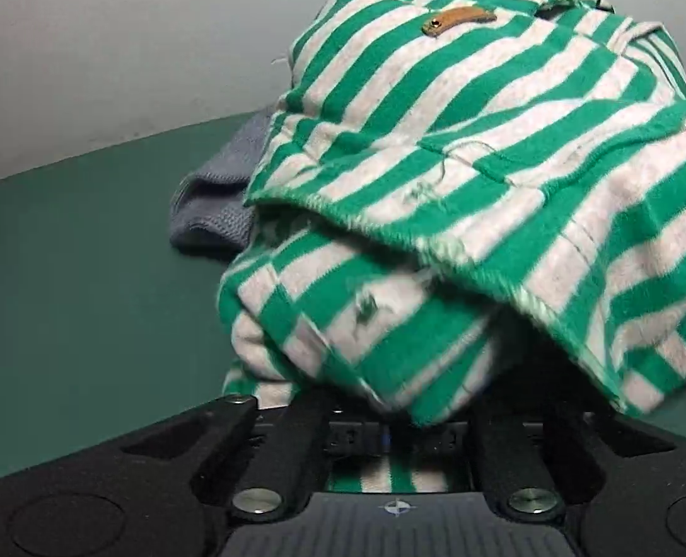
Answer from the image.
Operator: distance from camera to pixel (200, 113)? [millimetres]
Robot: 317 millimetres
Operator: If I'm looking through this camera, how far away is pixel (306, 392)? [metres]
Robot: 0.097 metres
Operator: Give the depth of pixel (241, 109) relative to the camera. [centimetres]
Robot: 31.9 centimetres
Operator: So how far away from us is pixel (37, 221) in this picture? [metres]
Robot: 0.274 metres
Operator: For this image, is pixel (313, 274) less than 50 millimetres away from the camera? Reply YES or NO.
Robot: NO
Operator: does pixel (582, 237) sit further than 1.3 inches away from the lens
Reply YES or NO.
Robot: YES
